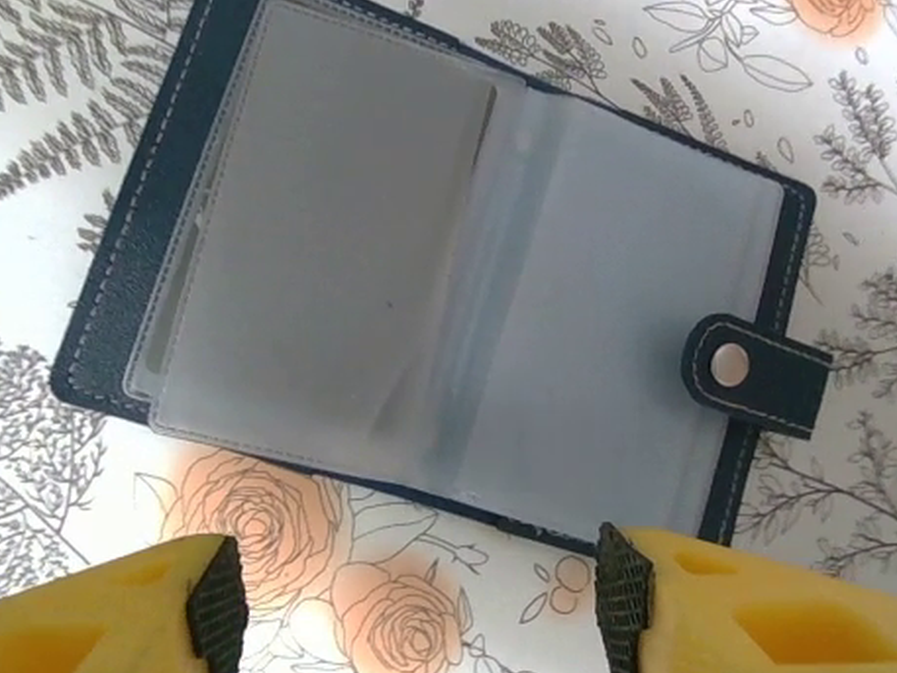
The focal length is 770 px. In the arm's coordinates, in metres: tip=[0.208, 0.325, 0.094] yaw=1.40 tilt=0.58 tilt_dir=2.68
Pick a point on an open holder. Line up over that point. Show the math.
Open holder: at (448, 322)
Going straight down, the gripper lands at: (357, 484)
Offset right in the image ≈ 0.021 m
Offset up in the image ≈ 0.034 m
Image right, in the arm's axes = (cos(yaw), sin(yaw)) = (cos(1.40), sin(1.40)) = (0.170, 0.985)
Image up, in the arm's axes = (-sin(yaw), cos(yaw)) = (-0.985, 0.170)
Move = offset right × image right + offset up × image up = 0.021 × (0.170, 0.985) + 0.034 × (-0.985, 0.170) = (-0.030, 0.026) m
Target = tip + move = (0.208, 0.325) + (-0.030, 0.026) = (0.178, 0.351) m
Distance to move = √((-0.030)² + 0.026²) = 0.040 m
Lined up to begin with (within 0.02 m)? 0.040 ≥ 0.02, so no
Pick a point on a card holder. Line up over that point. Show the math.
Card holder: at (114, 295)
Going straight down, the gripper lands at: (357, 484)
Offset right in the image ≈ -0.051 m
Offset up in the image ≈ 0.040 m
Image right, in the arm's axes = (cos(yaw), sin(yaw)) = (cos(1.40), sin(1.40)) = (0.170, 0.985)
Image up, in the arm's axes = (-sin(yaw), cos(yaw)) = (-0.985, 0.170)
Move = offset right × image right + offset up × image up = -0.051 × (0.170, 0.985) + 0.040 × (-0.985, 0.170) = (-0.048, -0.043) m
Target = tip + move = (0.208, 0.325) + (-0.048, -0.043) = (0.160, 0.282) m
Distance to move = √((-0.048)² + (-0.043)²) = 0.064 m
Lined up to begin with (within 0.02 m)? 0.064 ≥ 0.02, so no
